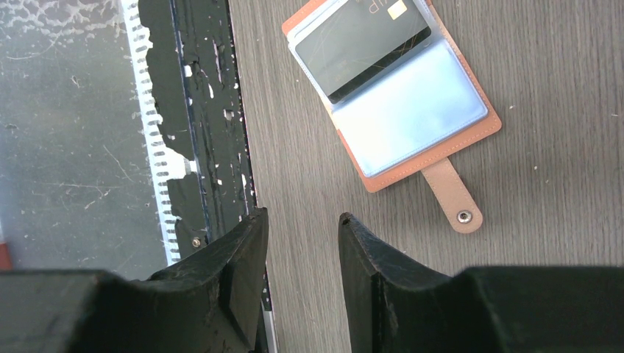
Lining my fingers up with the black credit card at 373,29 takes a sideways move of 0.050 m to the right.
Laterally, the salmon-brown card holder at 380,58 lies away from the gripper tips by 0.055 m to the right.
